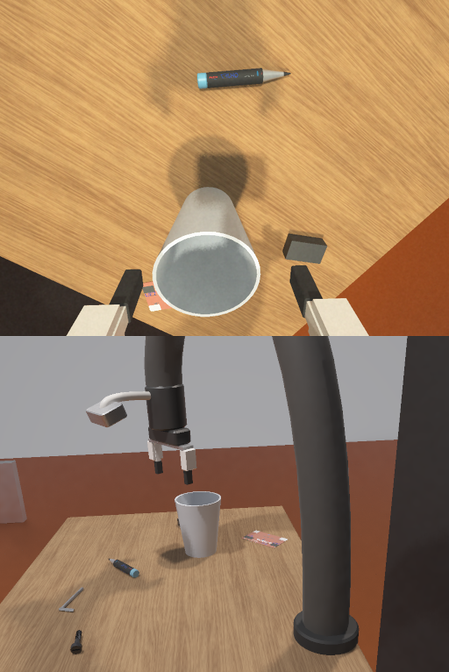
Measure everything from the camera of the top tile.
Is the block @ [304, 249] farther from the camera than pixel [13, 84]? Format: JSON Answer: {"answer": true}
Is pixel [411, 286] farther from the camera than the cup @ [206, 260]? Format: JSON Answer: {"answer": true}
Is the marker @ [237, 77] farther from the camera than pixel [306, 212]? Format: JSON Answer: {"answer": false}
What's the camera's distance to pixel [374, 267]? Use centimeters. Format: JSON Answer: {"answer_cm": 133.0}
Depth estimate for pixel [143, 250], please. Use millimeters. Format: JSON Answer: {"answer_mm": 340}
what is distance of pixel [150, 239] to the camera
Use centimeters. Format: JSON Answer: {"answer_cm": 33.4}
